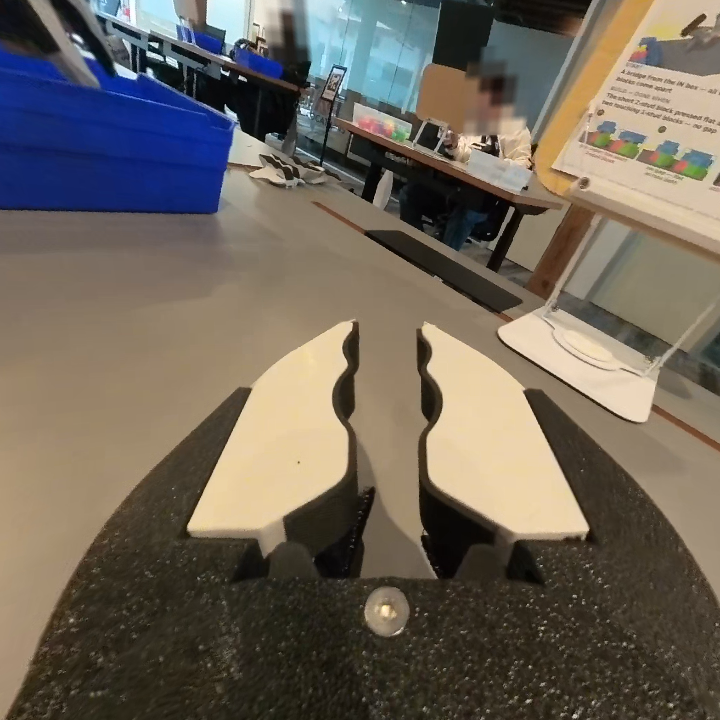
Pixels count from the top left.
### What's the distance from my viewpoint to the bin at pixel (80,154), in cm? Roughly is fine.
The bin at pixel (80,154) lies at roughly 33 cm from the camera.

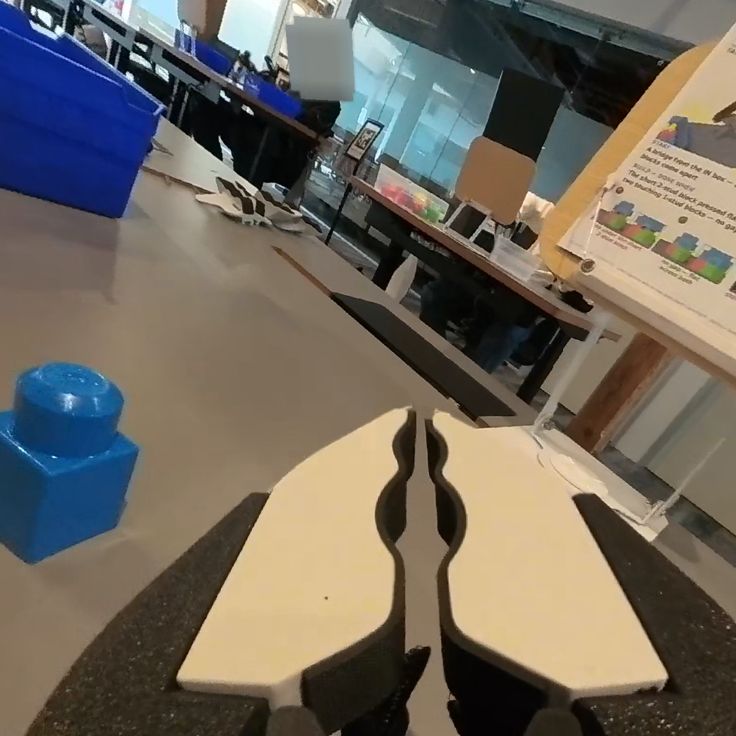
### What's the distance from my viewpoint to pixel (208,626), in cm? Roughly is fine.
Pixel (208,626) lies at roughly 7 cm from the camera.

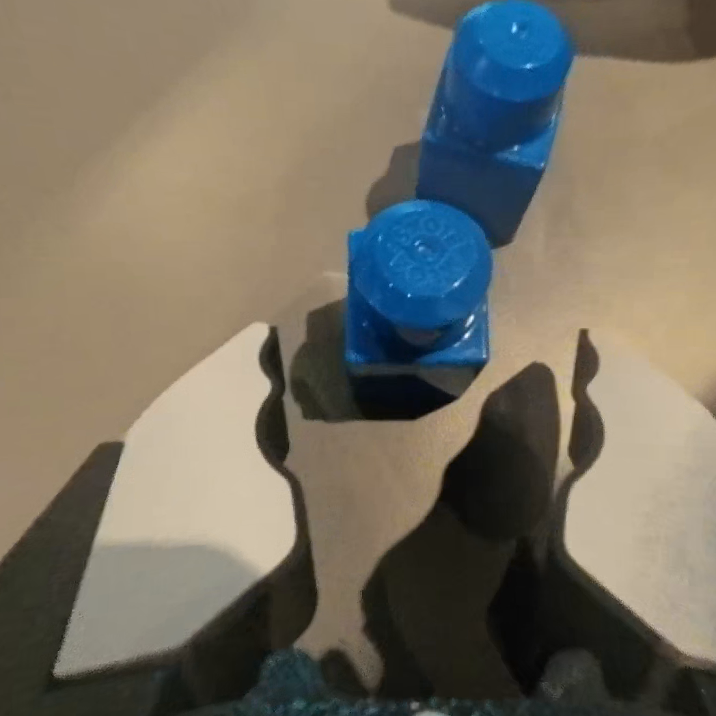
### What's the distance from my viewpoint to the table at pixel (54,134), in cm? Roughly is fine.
The table at pixel (54,134) lies at roughly 18 cm from the camera.

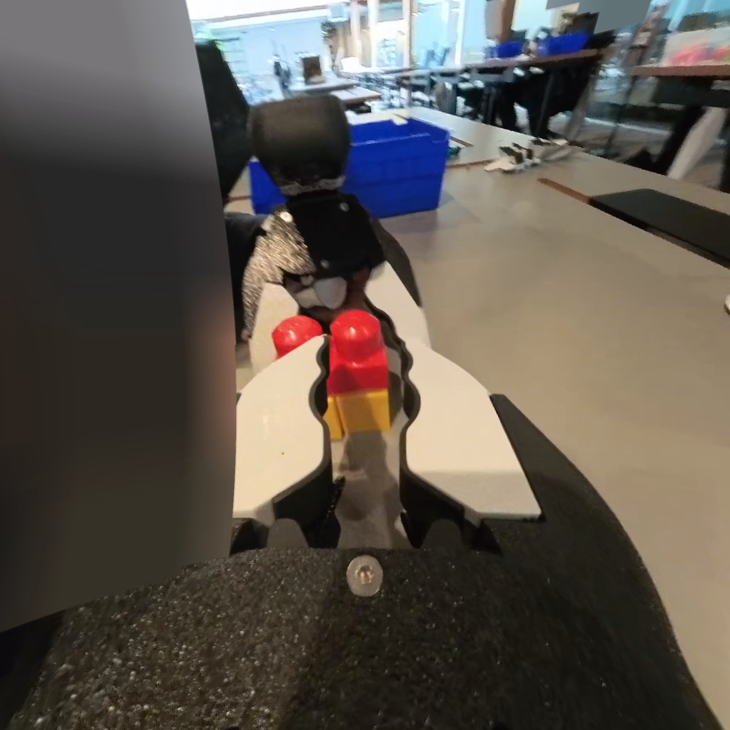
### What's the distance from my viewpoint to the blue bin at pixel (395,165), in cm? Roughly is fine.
The blue bin at pixel (395,165) lies at roughly 43 cm from the camera.

